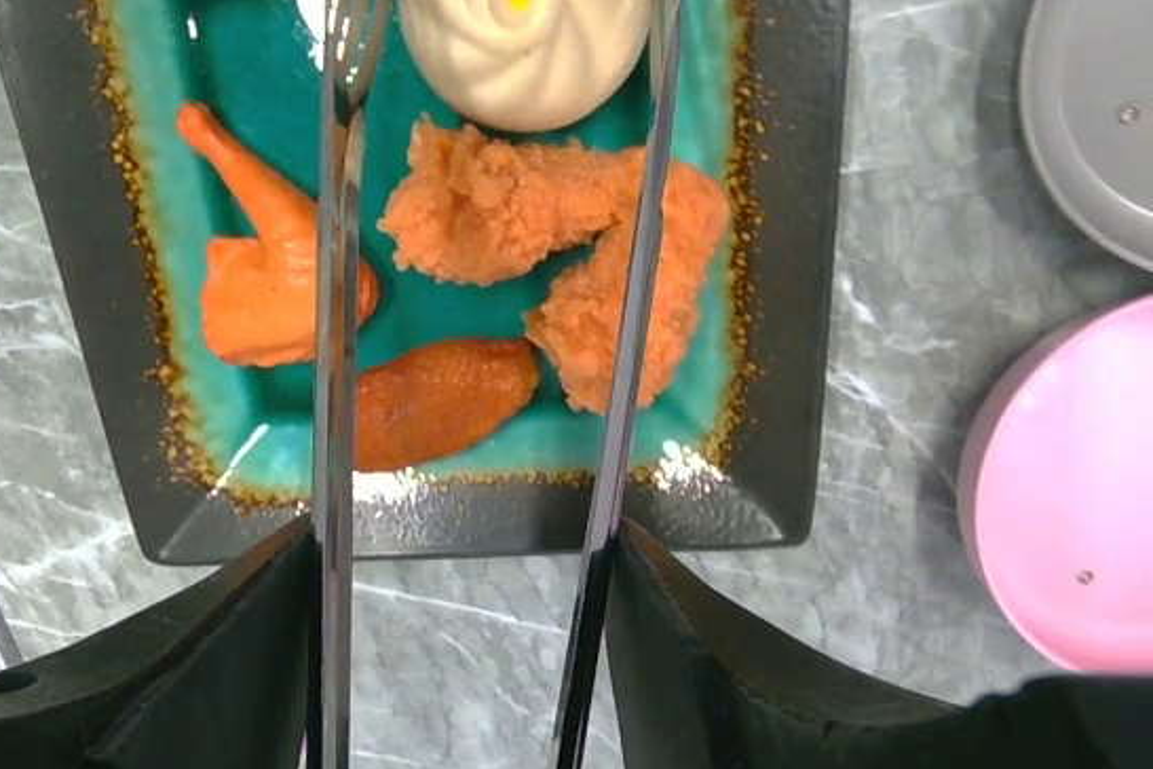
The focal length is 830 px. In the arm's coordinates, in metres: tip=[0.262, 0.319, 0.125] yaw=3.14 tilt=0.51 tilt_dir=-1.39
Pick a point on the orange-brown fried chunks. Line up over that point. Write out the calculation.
Orange-brown fried chunks: at (518, 201)
Going straight down, the gripper lands at: (510, 377)
Offset right in the picture ≈ 0.003 m
Offset up in the picture ≈ 0.050 m
Picture right, in the arm's axes = (cos(yaw), sin(yaw)) = (cos(3.14), sin(3.14)) = (-1.000, 0.002)
Picture up, in the arm's axes = (-sin(yaw), cos(yaw)) = (-0.002, -1.000)
Move = offset right × picture right + offset up × picture up = 0.003 × (-1.000, 0.002) + 0.050 × (-0.002, -1.000) = (-0.003, -0.050) m
Goal = tip + move = (0.262, 0.319) + (-0.003, -0.050) = (0.259, 0.269) m
Distance to move = √((-0.003)² + (-0.050)²) = 0.050 m
Already lined up (within 0.02 m)? 0.050 ≥ 0.02, so no
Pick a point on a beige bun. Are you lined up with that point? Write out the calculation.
Beige bun: at (526, 1)
Going straight down, the gripper lands at: (510, 377)
Offset right in the picture ≈ 0.006 m
Offset up in the picture ≈ 0.091 m
Picture right, in the arm's axes = (cos(yaw), sin(yaw)) = (cos(3.14), sin(3.14)) = (-1.000, 0.002)
Picture up, in the arm's axes = (-sin(yaw), cos(yaw)) = (-0.002, -1.000)
Move = offset right × picture right + offset up × picture up = 0.006 × (-1.000, 0.002) + 0.091 × (-0.002, -1.000) = (-0.006, -0.091) m
Goal = tip + move = (0.262, 0.319) + (-0.006, -0.091) = (0.256, 0.228) m
Distance to move = √((-0.006)² + (-0.091)²) = 0.091 m
Lined up (within 0.02 m)? 0.091 ≥ 0.02, so no
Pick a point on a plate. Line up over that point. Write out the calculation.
Plate: at (776, 497)
Going straight down, the gripper lands at: (510, 377)
Offset right in the picture ≈ 0.076 m
Offset up in the picture ≈ -0.034 m
Picture right, in the arm's axes = (cos(yaw), sin(yaw)) = (cos(3.14), sin(3.14)) = (-1.000, 0.002)
Picture up, in the arm's axes = (-sin(yaw), cos(yaw)) = (-0.002, -1.000)
Move = offset right × picture right + offset up × picture up = 0.076 × (-1.000, 0.002) + (-0.034) × (-0.002, -1.000) = (-0.076, 0.034) m
Goal = tip + move = (0.262, 0.319) + (-0.076, 0.034) = (0.186, 0.353) m
Distance to move = √((-0.076)² + 0.034²) = 0.083 m
Already lined up (within 0.02 m)? 0.083 ≥ 0.02, so no
